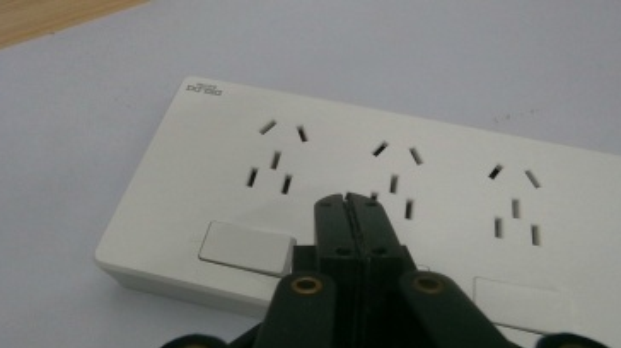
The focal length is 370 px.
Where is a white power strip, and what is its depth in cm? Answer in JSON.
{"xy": [526, 217], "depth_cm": 13.0}
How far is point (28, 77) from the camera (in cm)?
18.6
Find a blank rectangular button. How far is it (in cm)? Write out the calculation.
Pixel: (249, 249)
Endpoints: (242, 269), (251, 229)
Size in the image = √((251 - 242)² + (269 - 229)²) = 41 px
Real size ≈ 1.4 cm
Distance = focal length · real size / size in the image = 370 · 1.4 / 41 = 12.6 cm
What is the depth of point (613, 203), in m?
0.13
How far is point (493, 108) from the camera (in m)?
0.18
